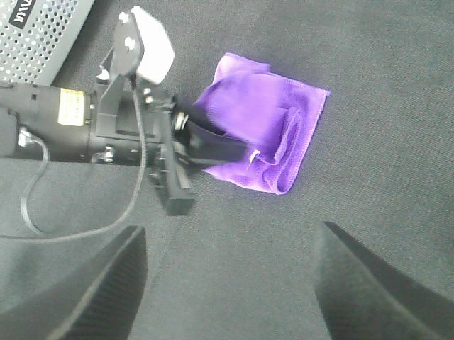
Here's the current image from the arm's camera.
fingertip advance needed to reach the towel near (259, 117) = 0.292 meters
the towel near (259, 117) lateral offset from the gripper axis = right 0.043 meters
